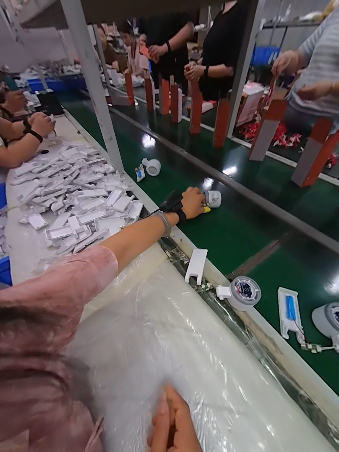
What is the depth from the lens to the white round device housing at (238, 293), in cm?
35.6
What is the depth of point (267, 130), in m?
0.693
